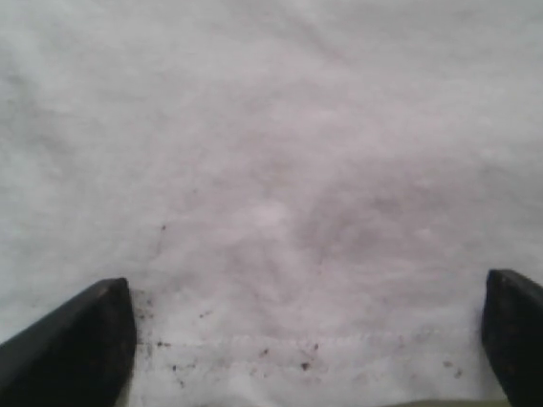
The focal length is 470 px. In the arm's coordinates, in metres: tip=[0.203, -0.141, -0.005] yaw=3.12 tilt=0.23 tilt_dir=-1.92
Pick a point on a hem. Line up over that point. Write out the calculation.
Hem: at (303, 391)
Where the gripper would land: (306, 302)
Offset right in the image ≈ -0.002 m
Offset up in the image ≈ -0.021 m
Image right, in the arm's axes = (cos(yaw), sin(yaw)) = (cos(3.12), sin(3.12)) = (-1.000, 0.022)
Image up, in the arm's axes = (-sin(yaw), cos(yaw)) = (-0.022, -1.000)
Move = offset right × image right + offset up × image up = -0.002 × (-1.000, 0.022) + (-0.021) × (-0.022, -1.000) = (0.002, 0.021) m
New position = tip + move = (0.203, -0.141) + (0.002, 0.021) = (0.205, -0.120) m
Length of the move = √(0.002² + 0.021²) = 0.021 m
Lined up to begin with (within 0.02 m)? 0.021 ≥ 0.02, so no
